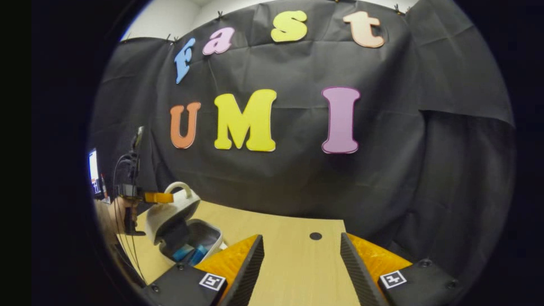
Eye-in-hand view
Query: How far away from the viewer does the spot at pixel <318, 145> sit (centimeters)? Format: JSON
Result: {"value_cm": 77.5}
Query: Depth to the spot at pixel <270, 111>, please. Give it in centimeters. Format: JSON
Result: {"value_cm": 82.0}
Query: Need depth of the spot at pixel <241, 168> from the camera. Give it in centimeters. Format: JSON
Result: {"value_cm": 88.4}
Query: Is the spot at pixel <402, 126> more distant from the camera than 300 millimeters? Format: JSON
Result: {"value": true}
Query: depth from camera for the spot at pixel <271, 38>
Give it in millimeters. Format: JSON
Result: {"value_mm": 782}
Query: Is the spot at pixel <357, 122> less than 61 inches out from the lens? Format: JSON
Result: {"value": true}
